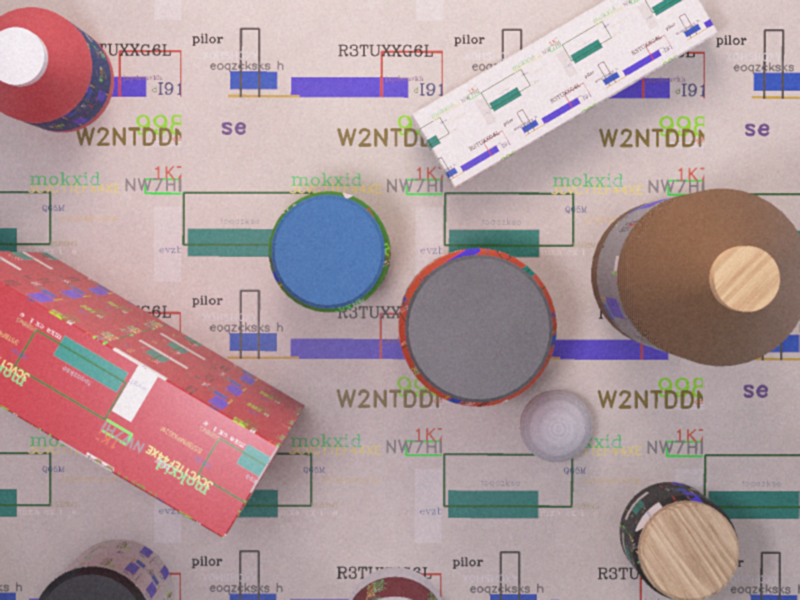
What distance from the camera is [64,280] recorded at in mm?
1198

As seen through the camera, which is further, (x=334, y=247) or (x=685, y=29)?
(x=685, y=29)

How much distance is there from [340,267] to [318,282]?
1.4cm

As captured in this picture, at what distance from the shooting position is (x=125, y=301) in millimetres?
1287

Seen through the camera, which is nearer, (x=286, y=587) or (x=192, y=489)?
(x=192, y=489)

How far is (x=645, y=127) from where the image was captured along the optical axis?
4.266 feet

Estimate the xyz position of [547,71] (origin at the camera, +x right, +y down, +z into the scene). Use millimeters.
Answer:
(86, -133, 1262)

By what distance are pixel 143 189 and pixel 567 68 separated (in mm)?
263

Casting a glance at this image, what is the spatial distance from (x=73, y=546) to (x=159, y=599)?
0.097 m

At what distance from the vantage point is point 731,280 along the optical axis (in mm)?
991

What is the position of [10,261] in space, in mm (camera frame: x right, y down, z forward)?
(-203, -20, 1131)

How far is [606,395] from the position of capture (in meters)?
1.303

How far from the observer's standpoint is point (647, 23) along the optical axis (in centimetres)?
126.2

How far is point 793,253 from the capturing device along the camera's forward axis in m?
1.051

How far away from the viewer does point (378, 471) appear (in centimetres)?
130.4

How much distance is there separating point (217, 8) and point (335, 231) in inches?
8.13

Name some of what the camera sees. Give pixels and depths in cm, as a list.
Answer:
- bottle (51,71): 116.5 cm
